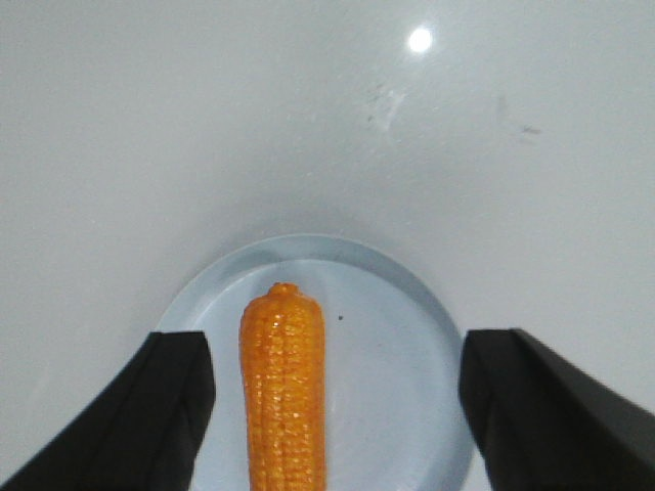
In camera coordinates, the surface at <199, 368> has a depth of 10.2 centimeters.
The surface at <386, 98> lies at roughly 29.8 centimeters from the camera.
In camera coordinates, the surface at <348, 57> has a depth of 30.2 centimeters.
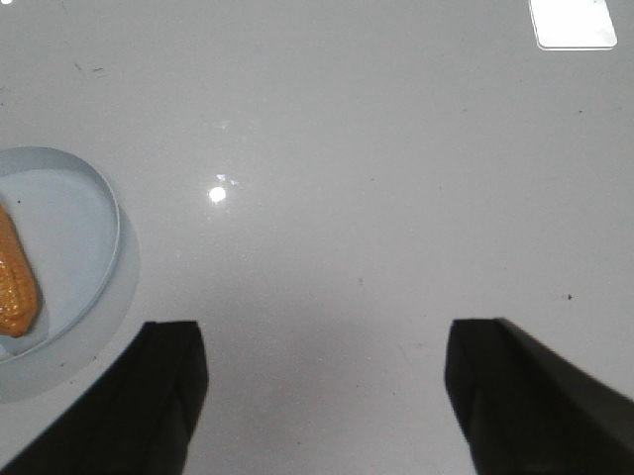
In camera coordinates, the surface at <575, 127> has a depth of 42.2 centimeters.
The surface at <295, 85> lies at roughly 45.6 centimeters from the camera.
In camera coordinates, the surface at <522, 215> has a depth of 38.8 centimeters.
